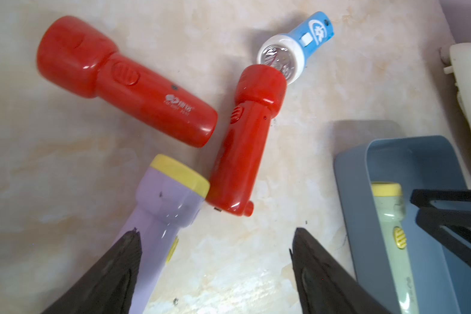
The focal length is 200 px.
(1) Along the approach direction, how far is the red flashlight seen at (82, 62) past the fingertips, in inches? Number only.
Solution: 2.6
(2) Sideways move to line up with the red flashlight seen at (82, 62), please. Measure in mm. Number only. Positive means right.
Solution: -81
